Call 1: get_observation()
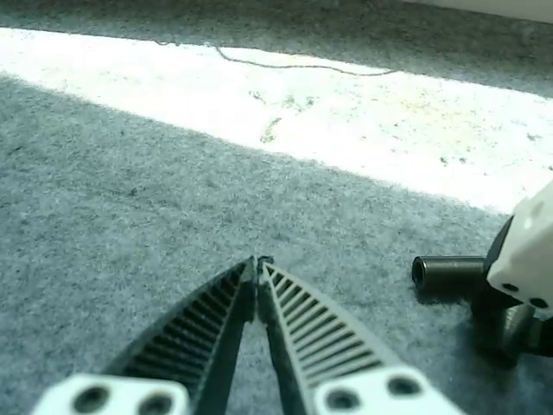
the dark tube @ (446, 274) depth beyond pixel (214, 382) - 108 mm
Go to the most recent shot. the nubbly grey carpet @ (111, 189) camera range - 239 mm
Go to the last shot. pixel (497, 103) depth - 301 mm
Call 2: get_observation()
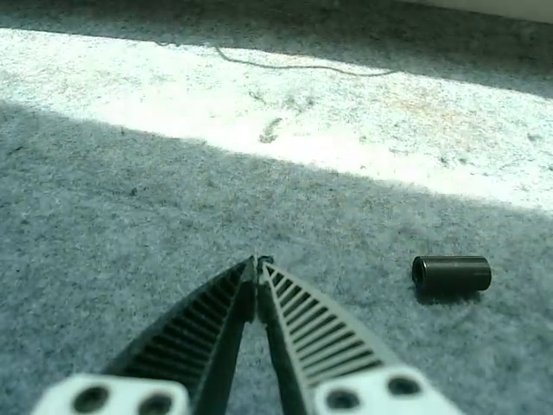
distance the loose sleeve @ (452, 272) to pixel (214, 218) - 131 mm
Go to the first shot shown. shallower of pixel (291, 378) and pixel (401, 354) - pixel (291, 378)
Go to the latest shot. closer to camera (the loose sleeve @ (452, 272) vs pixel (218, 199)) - the loose sleeve @ (452, 272)
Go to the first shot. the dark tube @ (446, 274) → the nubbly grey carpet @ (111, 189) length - 196 mm
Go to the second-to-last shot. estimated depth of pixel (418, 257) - 203 mm
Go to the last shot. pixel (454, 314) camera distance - 198 mm
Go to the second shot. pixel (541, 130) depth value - 284 mm
